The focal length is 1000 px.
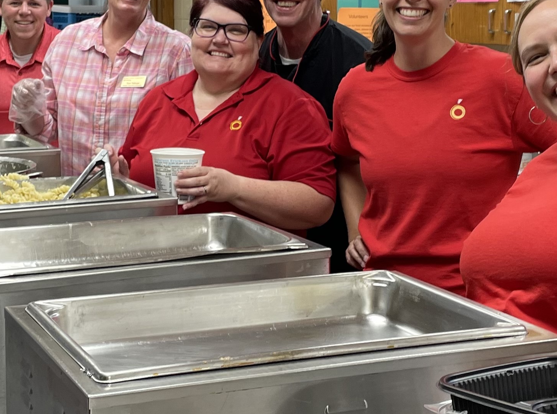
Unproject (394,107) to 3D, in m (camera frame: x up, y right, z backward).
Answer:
(0.21, 0.25, -2.14)

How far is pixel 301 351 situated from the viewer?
44.0 inches

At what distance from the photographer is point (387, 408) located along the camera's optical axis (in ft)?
3.73

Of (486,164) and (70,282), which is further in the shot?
(486,164)

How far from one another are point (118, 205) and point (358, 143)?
20.9 inches

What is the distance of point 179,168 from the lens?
2.08 m

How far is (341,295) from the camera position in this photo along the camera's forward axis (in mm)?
1475

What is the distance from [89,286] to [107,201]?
1.93ft

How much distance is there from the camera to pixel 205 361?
1086mm

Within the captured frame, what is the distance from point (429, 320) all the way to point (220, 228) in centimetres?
58

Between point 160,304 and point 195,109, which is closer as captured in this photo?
point 160,304

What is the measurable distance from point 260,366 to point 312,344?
0.26 meters

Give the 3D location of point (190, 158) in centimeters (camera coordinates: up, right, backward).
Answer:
(10, -18, -207)

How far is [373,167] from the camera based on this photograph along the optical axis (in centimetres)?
212

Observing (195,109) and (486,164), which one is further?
(195,109)

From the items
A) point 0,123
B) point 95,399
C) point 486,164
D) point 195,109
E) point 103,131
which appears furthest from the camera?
point 0,123

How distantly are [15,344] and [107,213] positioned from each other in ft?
2.70

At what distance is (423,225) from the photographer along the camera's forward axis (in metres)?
2.08

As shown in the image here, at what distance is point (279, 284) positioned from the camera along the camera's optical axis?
142 cm

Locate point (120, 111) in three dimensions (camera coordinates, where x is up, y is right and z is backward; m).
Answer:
(0.28, -0.46, -2.93)

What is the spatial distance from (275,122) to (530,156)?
1759 millimetres

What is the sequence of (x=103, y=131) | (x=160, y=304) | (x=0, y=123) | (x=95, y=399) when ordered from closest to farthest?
(x=95, y=399) → (x=160, y=304) → (x=103, y=131) → (x=0, y=123)

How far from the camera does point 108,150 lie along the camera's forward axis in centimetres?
235
